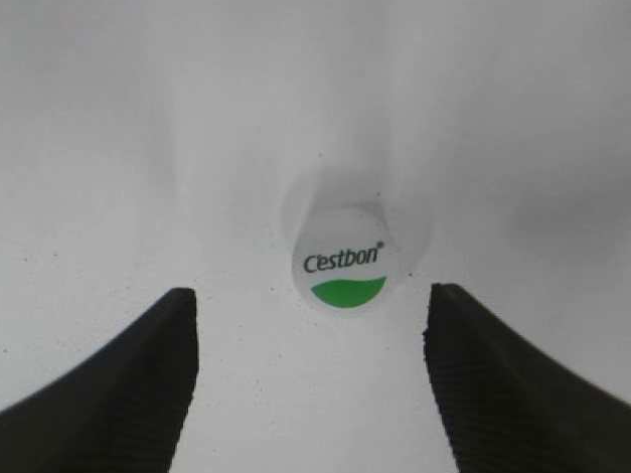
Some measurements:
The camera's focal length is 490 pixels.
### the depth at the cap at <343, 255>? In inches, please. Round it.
5

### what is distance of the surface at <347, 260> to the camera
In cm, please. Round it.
13

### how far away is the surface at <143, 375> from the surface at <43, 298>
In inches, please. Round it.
3

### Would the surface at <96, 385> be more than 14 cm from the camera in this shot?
no

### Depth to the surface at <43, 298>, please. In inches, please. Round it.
6

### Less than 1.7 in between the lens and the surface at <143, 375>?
no

